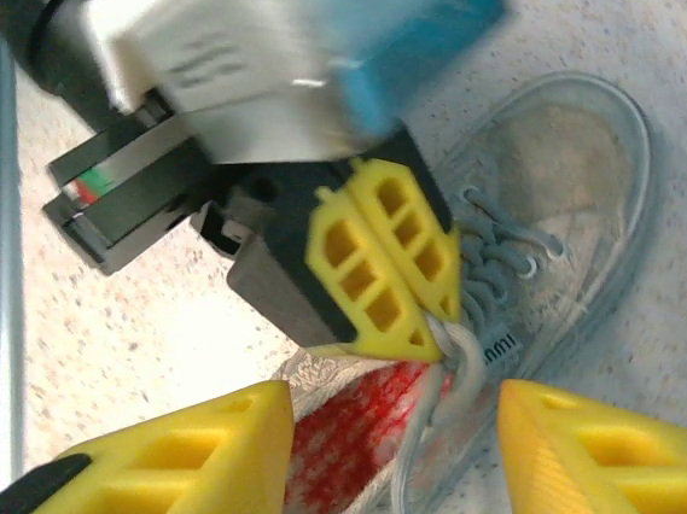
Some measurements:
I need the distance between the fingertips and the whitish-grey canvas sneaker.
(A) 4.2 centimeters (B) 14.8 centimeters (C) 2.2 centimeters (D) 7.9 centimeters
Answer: B
